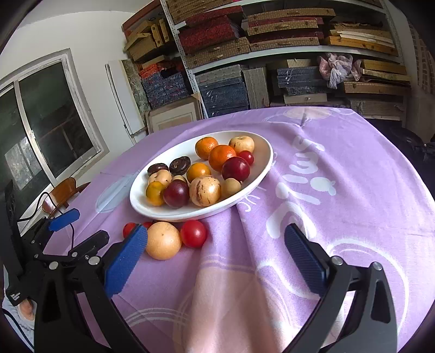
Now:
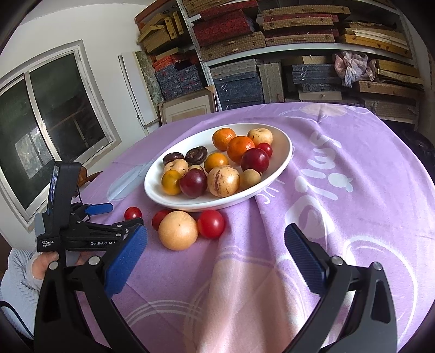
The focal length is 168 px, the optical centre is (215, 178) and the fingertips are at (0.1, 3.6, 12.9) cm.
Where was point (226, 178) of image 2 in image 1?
[207, 188]
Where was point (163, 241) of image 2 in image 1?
[148, 251]
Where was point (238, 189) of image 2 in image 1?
[220, 198]
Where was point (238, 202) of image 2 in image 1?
[220, 211]
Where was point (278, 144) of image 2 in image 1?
[259, 151]
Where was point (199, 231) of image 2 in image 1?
[182, 240]
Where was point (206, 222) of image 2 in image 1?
[188, 232]
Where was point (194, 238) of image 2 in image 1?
[178, 247]
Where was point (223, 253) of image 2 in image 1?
[205, 262]
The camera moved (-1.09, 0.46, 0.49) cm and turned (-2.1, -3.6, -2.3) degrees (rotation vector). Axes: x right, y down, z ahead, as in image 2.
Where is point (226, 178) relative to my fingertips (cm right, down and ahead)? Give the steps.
In image 1: (207, 188)
Lens distortion: small
With the camera's turn undone = (207, 188) rotated by (2.1, 3.6, 2.3) degrees = (217, 182)
Parallax in x = 217 − 226 = -9 px, too small to triangulate
Depth ≈ 20.5 cm
Right of the camera = (x − centre x) × depth ÷ focal length = (226 − 215) × 20.5 ÷ 168 = 1.3 cm
Down from the camera = (y − centre y) × depth ÷ focal length = (178 − 178) × 20.5 ÷ 168 = 0.0 cm
Offset = (right, down, depth) − fingertips = (1.3, 0.0, 20.5) − (0.1, 3.6, 12.9) = (1.2, -3.6, 7.6) cm
Between the fingers? no
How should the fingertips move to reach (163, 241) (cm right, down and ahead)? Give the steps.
In image 1: (148, 251)
Lens distortion: too large to triangulate
Depth ≈ 17.1 cm
Right of the camera ≈ -5.8 cm
Down from the camera ≈ 6.9 cm
Offset = (right, down, depth) − fingertips = (-5.8, 6.9, 17.1) − (0.1, 3.6, 12.9) = (-5.9, 3.3, 4.2) cm
Between the fingers? no
